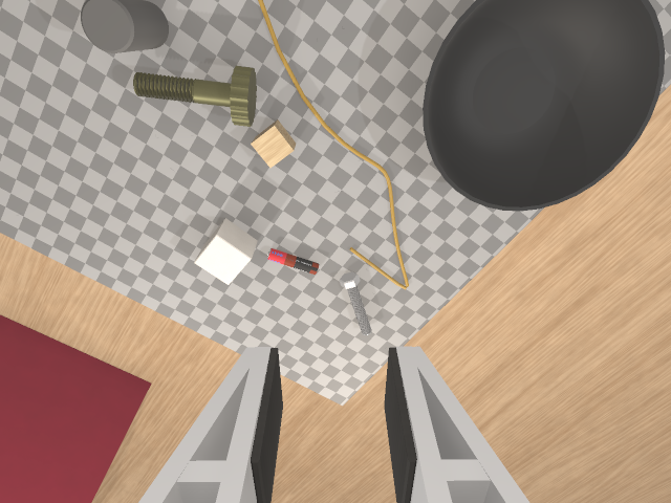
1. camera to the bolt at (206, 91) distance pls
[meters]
Approximately 0.278 m
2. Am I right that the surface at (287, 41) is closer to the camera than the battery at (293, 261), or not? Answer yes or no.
Yes
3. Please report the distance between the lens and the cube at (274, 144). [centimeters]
Approximately 30.0 cm
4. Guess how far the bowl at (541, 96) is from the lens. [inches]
Approximately 12.0 in
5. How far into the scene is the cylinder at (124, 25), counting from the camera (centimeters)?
Approximately 23.1 cm
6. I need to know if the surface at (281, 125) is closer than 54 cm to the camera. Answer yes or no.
Yes
